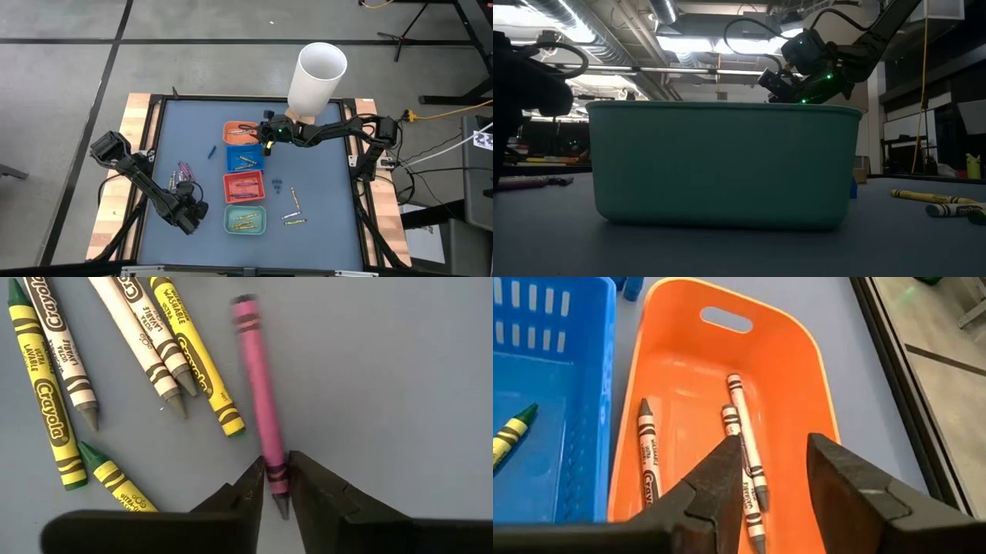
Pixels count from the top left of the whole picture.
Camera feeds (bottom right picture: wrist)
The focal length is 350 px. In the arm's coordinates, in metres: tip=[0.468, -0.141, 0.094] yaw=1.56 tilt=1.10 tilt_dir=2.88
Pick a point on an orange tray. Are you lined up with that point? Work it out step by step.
Orange tray: at (680, 316)
Going straight down, the gripper lands at: (677, 537)
Error right in the picture ~ -0.025 m
Error up in the picture ~ 0.110 m
Picture right, in the arm's axes = (cos(yaw), sin(yaw)) = (cos(1.56), sin(1.56)) = (0.011, 1.000)
Picture up, in the arm's axes = (-sin(yaw), cos(yaw)) = (-1.000, 0.011)
Move = error right * picture right + error up * picture up = -0.025 * (0.011, 1.000) + 0.110 * (-1.000, 0.011) = (-0.110, -0.024) m
New position = tip + move = (0.468, -0.141) + (-0.110, -0.024) = (0.358, -0.165) m
Distance to move = sqrt((-0.110)**2 + (-0.024)**2) = 0.113 m
Lined up (within 0.02 m)? 0.113 >= 0.02, so no
